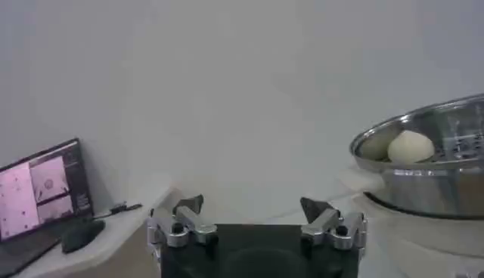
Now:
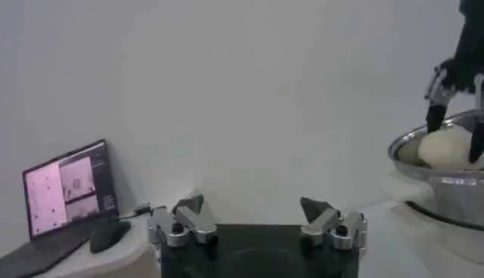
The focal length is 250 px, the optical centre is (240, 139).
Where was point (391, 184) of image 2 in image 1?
[350, 177]
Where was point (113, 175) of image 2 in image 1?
[87, 175]
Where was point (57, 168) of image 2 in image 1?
[28, 168]
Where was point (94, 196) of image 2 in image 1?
[68, 196]
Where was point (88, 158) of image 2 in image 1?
[60, 157]
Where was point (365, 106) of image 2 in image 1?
[334, 103]
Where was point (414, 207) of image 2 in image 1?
[371, 197]
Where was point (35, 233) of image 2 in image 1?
[4, 236]
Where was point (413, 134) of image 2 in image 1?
[373, 131]
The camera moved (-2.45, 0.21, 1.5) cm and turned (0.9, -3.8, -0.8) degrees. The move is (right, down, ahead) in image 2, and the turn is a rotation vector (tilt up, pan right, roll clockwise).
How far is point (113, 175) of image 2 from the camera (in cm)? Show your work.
In image 1: (87, 175)
Lens distortion: small
Without the rotation = (87, 175) rotated by (-0.9, 3.8, 0.8) degrees = (108, 176)
Parallax in x = 108 - 113 = -5 px, too small to triangulate
Depth ≈ 84.3 cm
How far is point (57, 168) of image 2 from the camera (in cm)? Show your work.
In image 1: (28, 168)
Lens distortion: small
Without the rotation = (28, 168) rotated by (-0.9, 3.8, 0.8) degrees = (54, 168)
Parallax in x = 54 - 57 = -3 px, too small to triangulate
Depth ≈ 85.7 cm
